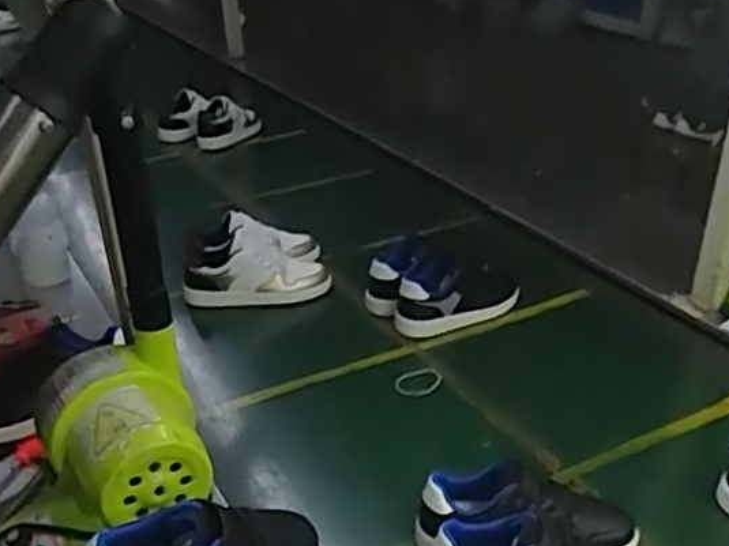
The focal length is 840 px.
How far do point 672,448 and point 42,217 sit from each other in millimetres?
1027

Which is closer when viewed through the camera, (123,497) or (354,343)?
(123,497)

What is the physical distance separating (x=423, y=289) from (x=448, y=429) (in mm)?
251

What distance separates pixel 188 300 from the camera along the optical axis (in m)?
1.366

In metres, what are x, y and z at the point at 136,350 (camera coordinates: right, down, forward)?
(-0.202, 0.070, 0.749)

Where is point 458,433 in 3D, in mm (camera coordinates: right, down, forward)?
(120, 207, 1066)

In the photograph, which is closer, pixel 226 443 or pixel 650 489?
pixel 226 443

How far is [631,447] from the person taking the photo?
1.017m

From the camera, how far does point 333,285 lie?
1374mm

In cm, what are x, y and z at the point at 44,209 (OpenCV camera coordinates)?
(-47.7, -9.2, 128.6)

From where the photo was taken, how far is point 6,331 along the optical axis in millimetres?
1173

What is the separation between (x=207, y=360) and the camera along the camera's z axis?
1250mm

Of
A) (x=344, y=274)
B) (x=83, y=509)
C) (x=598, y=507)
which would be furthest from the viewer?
(x=344, y=274)

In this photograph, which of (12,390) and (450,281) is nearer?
(12,390)

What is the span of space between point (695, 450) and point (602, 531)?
20.11 inches

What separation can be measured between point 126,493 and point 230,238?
2.534 ft

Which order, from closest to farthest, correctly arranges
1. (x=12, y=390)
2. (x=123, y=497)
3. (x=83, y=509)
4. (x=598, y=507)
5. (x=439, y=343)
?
(x=123, y=497), (x=83, y=509), (x=598, y=507), (x=12, y=390), (x=439, y=343)

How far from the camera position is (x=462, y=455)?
3.397 feet

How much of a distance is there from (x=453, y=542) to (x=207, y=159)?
4.598ft

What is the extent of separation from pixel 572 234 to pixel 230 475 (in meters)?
1.343

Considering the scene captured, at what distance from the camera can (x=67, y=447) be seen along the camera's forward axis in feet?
2.334

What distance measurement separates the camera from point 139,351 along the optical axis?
29.46 inches

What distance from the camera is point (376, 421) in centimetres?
110.7
